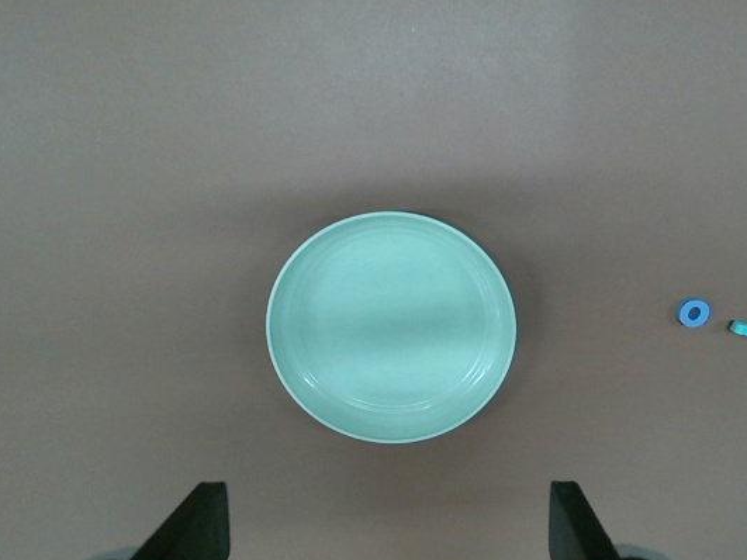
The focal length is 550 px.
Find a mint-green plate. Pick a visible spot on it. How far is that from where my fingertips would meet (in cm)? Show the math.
Where the fingertips would meet: at (390, 493), depth ≈ 16.4 cm
Mint-green plate: at (390, 310), depth ≈ 45.2 cm
Ahead = object depth − fingertip depth = 45.2 − 16.4 = 28.8 cm
Right of the fingertips ≈ -1.8 cm
Down from the fingertips ≈ -4.3 cm
Straight-line distance = √(ahead² + right² + down²) = √(28.8² + (-1.8)² + (-4.3)²) = 29.2 cm
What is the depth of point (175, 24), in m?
0.391
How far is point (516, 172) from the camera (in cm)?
42.5
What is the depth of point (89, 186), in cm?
42.3
